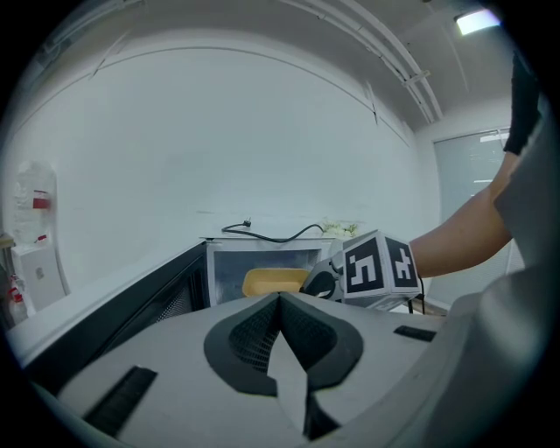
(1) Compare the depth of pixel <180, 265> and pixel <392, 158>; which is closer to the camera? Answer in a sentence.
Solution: I'd say pixel <180, 265>.
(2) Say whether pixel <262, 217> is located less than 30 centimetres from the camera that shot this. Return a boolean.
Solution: false
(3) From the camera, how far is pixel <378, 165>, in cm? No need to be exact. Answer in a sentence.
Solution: It's 97 centimetres away.
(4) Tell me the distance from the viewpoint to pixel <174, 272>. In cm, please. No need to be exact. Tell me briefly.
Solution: Depth: 12 centimetres.
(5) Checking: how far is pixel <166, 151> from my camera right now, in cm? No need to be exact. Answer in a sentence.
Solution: The camera is 45 centimetres from pixel <166, 151>.
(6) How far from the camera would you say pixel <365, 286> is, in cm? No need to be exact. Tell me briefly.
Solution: 11 centimetres, roughly.
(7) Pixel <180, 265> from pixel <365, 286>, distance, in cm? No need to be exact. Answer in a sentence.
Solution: I get 21 centimetres.
